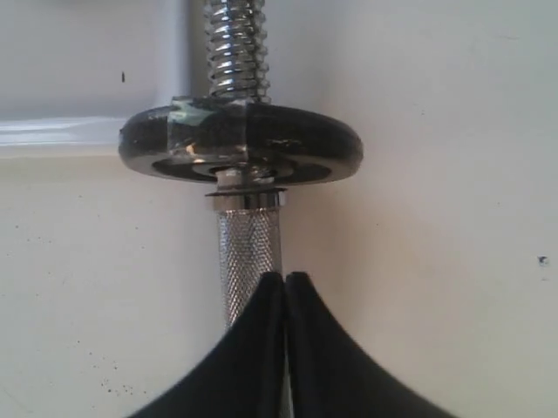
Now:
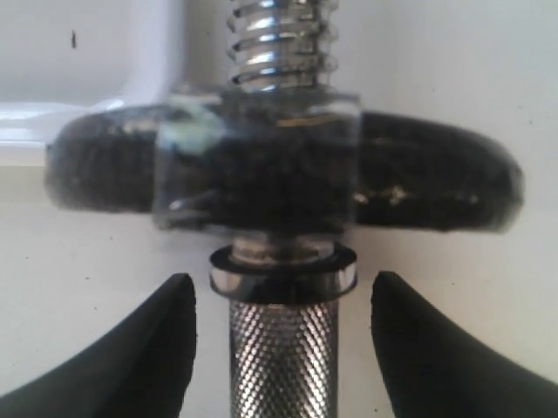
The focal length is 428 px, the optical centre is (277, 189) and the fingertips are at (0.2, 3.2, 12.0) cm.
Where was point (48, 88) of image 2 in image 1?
[107, 107]
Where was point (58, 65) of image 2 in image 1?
[114, 93]
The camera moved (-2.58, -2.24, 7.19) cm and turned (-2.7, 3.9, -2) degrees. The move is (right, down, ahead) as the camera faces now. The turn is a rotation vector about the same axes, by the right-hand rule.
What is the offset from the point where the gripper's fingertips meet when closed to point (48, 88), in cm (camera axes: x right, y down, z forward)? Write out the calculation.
Match in image 1: (107, 107)
Lens distortion: small
Corrected for the turn = (107, 107) rotated by (2.7, -3.9, 2) degrees = (74, 76)
Disparity in x = 74 - 48 = 26 px
Pixels from centre = 74 - 277 = -203 px
Depth = (focal length · move right - pixels from centre · move ahead) / disparity = (428 · (-2.58) - (-203) · 7.19) / 26 = (-1104.24 - (-1459.57)) / 26 = 355.33 / 26 = 13.7 cm
Right of the camera = (x - centre x) · depth / focal length = (48 - 277) · 13.7 / 428 = -7.3 cm
Down from the camera = (y - centre y) · depth / focal length = (88 - 189) · 13.7 / 428 = -3.2 cm
From the fingertips = (right, down, depth) - fingertips = (-7.3, -3.2, 13.7) - (0.2, 3.2, 12.0) = (-7.5, -6.4, 1.7) cm
Between the fingers? no
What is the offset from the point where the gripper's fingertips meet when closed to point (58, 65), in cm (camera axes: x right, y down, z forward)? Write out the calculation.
Match in image 1: (114, 93)
Lens distortion: small
Corrected for the turn = (114, 93) rotated by (2.7, -3.9, 2) degrees = (81, 62)
Disparity in x = 81 - 58 = 23 px
Pixels from centre = 81 - 277 = -196 px
Depth = (focal length · move right - pixels from centre · move ahead) / disparity = (428 · (-2.58) - (-196) · 7.19) / 23 = (-1104.24 - (-1409.24)) / 23 = 305 / 23 = 13.3 cm
Right of the camera = (x - centre x) · depth / focal length = (58 - 277) · 13.3 / 428 = -6.8 cm
Down from the camera = (y - centre y) · depth / focal length = (65 - 189) · 13.3 / 428 = -3.9 cm
From the fingertips = (right, down, depth) - fingertips = (-6.8, -3.9, 13.3) - (0.2, 3.2, 12.0) = (-7.0, -7.1, 1.3) cm
Between the fingers? no
